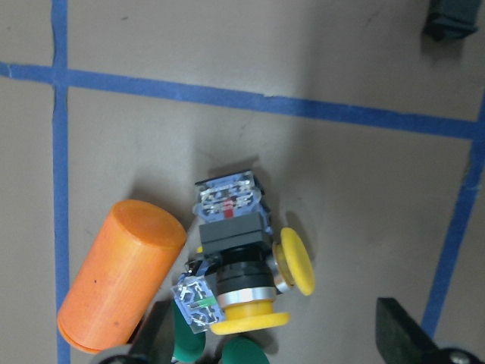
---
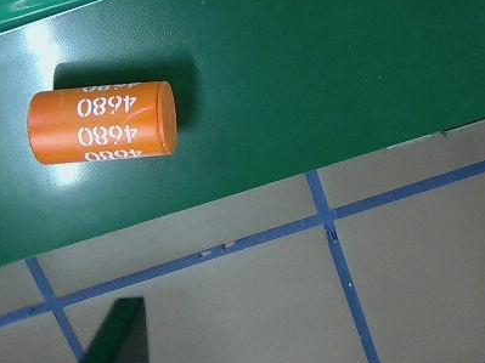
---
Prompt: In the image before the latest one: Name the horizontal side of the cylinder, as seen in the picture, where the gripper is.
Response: right

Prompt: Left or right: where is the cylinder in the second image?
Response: left

